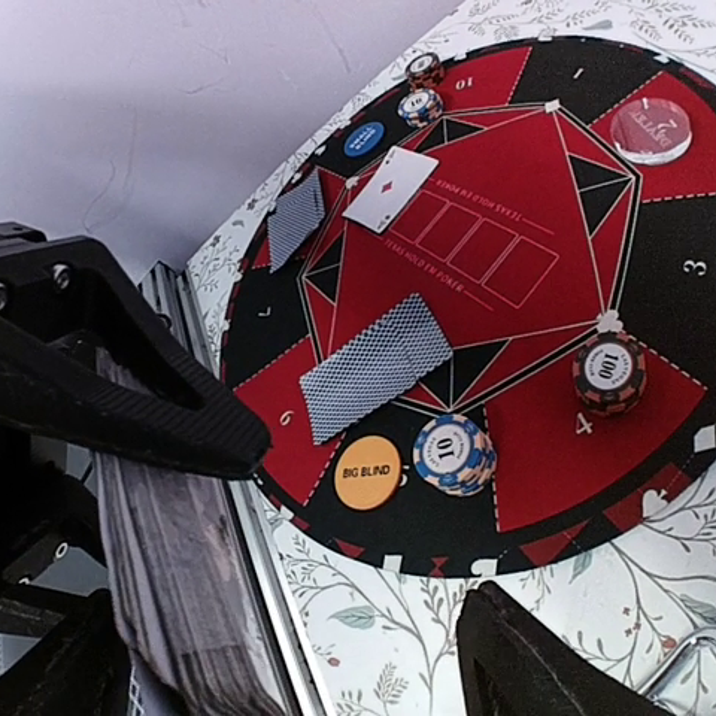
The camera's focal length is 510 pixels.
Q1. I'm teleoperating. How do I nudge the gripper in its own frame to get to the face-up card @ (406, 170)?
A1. right: 10.5 cm, then up: 5.6 cm, then forward: 38.6 cm

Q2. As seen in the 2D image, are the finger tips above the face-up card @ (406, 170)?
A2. no

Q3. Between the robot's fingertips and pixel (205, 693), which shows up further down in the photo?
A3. pixel (205, 693)

